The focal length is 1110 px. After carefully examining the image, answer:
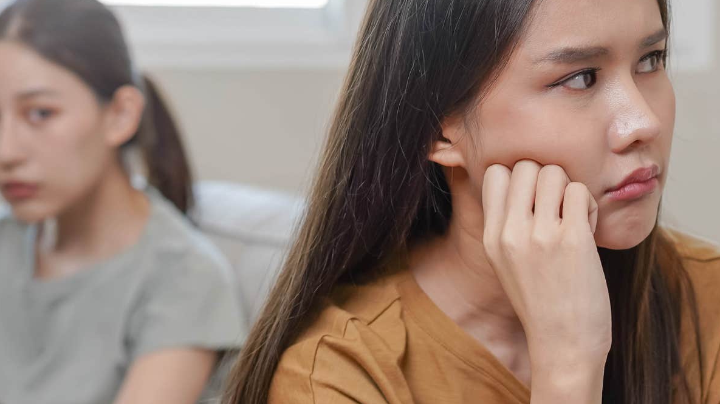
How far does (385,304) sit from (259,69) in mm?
1522

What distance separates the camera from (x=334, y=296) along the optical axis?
3.30 feet

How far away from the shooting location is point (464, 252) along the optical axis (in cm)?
101

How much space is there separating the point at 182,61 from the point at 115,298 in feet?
3.21

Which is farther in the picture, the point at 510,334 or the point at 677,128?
the point at 677,128

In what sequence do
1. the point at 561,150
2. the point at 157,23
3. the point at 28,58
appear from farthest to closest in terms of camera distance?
the point at 157,23
the point at 28,58
the point at 561,150

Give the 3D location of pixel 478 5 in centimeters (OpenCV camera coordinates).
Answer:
(9, -15, 88)

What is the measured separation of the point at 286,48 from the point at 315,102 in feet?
0.45

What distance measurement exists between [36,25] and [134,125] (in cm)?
19

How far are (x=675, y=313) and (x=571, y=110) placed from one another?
256 millimetres

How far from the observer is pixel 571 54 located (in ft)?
2.81

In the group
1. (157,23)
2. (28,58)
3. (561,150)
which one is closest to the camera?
(561,150)

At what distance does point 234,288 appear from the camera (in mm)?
1501

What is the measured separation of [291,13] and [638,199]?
1765 mm

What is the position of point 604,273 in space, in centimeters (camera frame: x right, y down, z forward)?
(22, 7, 101)

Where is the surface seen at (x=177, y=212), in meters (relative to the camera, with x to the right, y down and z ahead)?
(-0.28, 0.02, 1.68)

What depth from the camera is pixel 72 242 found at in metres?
1.57

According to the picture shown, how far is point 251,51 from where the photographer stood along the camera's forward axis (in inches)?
95.7

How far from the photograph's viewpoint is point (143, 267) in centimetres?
149

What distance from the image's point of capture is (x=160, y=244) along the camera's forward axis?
1.52 metres

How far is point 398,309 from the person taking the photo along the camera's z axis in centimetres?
99

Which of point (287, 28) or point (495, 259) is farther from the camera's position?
point (287, 28)

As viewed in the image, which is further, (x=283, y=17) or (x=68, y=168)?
(x=283, y=17)
